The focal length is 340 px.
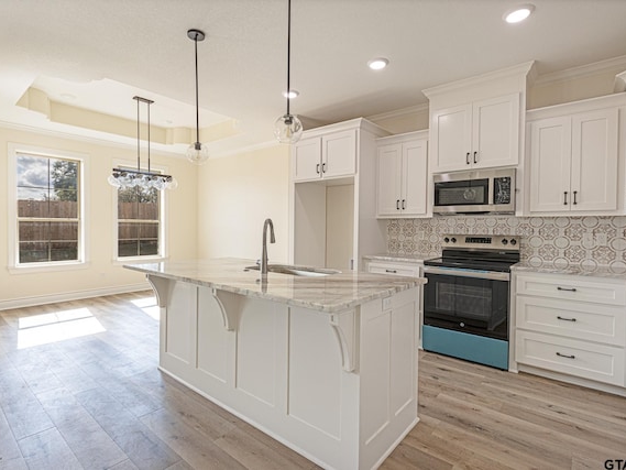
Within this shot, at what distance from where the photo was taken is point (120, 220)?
611 cm

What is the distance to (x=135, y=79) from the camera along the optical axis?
3.31 m

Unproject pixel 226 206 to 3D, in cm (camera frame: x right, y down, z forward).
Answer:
(-168, -55, 653)

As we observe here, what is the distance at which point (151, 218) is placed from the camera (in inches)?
261

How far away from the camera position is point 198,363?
2591 millimetres

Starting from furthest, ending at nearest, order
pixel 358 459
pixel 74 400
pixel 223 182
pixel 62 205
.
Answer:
1. pixel 223 182
2. pixel 62 205
3. pixel 74 400
4. pixel 358 459

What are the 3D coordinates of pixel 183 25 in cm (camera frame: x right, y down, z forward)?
(-94, -151, 244)

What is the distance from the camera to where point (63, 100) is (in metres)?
4.71

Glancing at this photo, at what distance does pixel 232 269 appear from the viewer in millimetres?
2513

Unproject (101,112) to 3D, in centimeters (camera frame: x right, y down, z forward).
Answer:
(-331, -191, 526)

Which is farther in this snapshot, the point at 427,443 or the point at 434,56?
the point at 434,56

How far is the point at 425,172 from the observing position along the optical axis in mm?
3711

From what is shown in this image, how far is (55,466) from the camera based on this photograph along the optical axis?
1786 millimetres

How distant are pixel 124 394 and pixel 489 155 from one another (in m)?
3.69

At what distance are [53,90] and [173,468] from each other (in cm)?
478

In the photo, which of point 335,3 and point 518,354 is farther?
point 518,354

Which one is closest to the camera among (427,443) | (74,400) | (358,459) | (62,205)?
(358,459)

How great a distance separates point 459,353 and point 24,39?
4.56m

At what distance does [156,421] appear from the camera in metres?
2.22

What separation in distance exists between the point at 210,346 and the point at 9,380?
179cm

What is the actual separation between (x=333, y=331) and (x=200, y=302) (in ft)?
4.28

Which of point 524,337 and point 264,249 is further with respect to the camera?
point 524,337

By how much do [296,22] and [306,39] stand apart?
213mm
